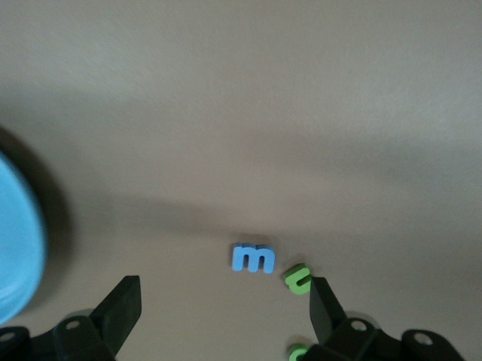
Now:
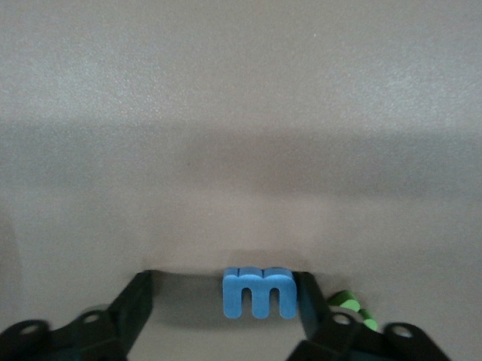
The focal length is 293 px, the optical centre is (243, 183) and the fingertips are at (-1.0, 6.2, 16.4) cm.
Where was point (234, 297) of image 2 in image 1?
[239, 259]
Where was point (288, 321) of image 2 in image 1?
[267, 275]
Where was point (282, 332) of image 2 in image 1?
[262, 281]
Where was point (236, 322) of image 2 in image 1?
[237, 272]
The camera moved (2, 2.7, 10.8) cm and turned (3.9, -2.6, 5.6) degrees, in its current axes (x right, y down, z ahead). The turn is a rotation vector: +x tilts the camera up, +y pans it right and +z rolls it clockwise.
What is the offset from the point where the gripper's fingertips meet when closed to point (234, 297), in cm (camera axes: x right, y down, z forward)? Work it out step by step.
Same point in image 1: (239, 259)
Lens distortion: small
With the camera's turn undone = (239, 259) rotated by (-3.9, 2.6, -5.6) degrees = (261, 280)
Shift in x = 261 − 234 = 27 px
Pixels from centre = 261 − 243 = 18 px
Depth = (focal length × move right − pixels from centre × move ahead) / shift = (293 × 2 − 18 × 10.8) / 27 = (586 − 194.4) / 27 = 391.6 / 27 = 14.5 cm
Right of the camera = (x − centre x) × depth / focal length = (234 − 243) × 14.5 / 293 = -0.4 cm
Down from the camera = (y − centre y) × depth / focal length = (297 − 183) × 14.5 / 293 = 5.6 cm
Offset = (right, down, depth) − fingertips = (-0.4, 5.6, 14.5) − (-1.0, 6.2, 16.4) = (0.6, -0.6, -1.9) cm
Would closing now pinch that exact spot? yes
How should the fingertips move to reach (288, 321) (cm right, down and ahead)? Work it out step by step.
Same point in image 1: (267, 275)
Lens distortion: small
With the camera's turn undone = (267, 275) rotated by (-3.9, 2.6, -5.6) degrees = (291, 294)
Shift in y = 294 − 321 = -27 px
Pixels from centre = 294 − 183 = 111 px
Depth = (focal length × move down − pixels from centre × move ahead) / shift = (293 × 2.7 − 111 × 10.8) / (-27) = (791.1 − 1198.8) / (-27) = -407.7 / (-27) = 15.1 cm
Right of the camera = (x − centre x) × depth / focal length = (288 − 243) × 15.1 / 293 = 2.3 cm
Down from the camera = (y − centre y) × depth / focal length = (321 − 183) × 15.1 / 293 = 7.1 cm
Offset = (right, down, depth) − fingertips = (2.3, 7.1, 15.1) − (-1.0, 6.2, 16.4) = (3.3, 0.9, -1.3) cm
Would closing now pinch that exact spot? maybe
